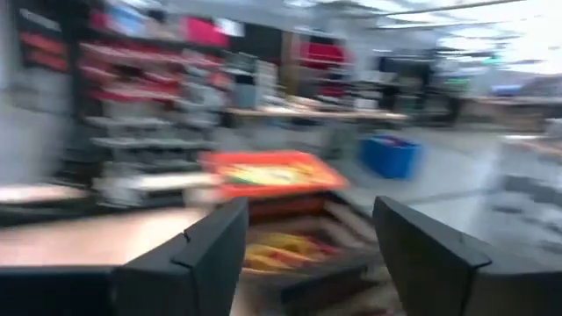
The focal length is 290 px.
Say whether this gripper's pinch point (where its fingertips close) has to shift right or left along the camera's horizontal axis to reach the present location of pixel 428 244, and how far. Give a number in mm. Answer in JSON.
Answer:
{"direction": "right", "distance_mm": 27}

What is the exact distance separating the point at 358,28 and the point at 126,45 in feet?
12.582

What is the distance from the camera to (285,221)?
0.323 meters

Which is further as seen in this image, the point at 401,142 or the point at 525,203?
the point at 401,142

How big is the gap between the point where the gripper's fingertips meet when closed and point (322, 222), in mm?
244

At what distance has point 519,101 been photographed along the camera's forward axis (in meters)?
4.373

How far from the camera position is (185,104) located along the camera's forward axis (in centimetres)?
209.4

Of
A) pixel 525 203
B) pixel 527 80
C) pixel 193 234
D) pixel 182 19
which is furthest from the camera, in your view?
pixel 527 80

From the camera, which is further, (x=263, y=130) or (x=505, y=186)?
(x=263, y=130)

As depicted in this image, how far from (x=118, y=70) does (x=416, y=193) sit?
2.841 meters

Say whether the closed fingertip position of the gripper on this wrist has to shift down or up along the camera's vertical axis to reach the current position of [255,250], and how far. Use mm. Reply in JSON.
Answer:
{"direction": "down", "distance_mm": 75}

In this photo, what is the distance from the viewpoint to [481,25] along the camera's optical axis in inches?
175.35

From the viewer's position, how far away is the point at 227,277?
0.264ft

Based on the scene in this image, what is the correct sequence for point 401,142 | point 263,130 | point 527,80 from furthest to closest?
point 527,80 > point 263,130 > point 401,142

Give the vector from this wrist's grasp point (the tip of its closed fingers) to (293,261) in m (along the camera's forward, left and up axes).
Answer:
(0.186, -0.002, -0.086)

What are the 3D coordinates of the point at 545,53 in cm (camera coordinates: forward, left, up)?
(414.6, -387.0, 156.0)

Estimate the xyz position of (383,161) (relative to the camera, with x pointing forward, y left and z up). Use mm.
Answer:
(3107, -1108, -18)

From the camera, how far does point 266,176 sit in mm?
364

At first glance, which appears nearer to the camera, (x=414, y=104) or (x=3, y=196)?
(x=3, y=196)

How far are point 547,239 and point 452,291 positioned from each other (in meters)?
2.864

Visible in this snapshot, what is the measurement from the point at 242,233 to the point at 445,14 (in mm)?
5718

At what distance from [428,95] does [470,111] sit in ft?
2.636

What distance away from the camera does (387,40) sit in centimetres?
478.9

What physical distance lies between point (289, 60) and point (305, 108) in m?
1.459

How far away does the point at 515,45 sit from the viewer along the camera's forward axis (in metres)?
4.334

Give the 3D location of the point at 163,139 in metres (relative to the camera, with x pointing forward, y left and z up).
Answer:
(2.099, 0.872, 0.156)

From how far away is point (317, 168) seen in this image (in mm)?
407
